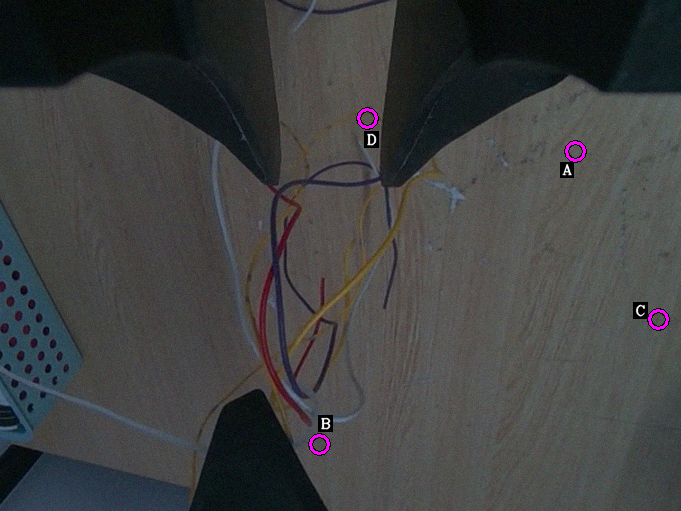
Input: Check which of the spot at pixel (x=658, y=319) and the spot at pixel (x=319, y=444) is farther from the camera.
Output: the spot at pixel (x=319, y=444)
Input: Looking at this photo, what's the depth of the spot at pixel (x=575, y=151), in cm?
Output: 27.2 cm
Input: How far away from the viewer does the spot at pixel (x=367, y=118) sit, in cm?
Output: 28.8 cm
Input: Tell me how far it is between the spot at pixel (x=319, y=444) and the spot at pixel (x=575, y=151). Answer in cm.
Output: 33.3 cm
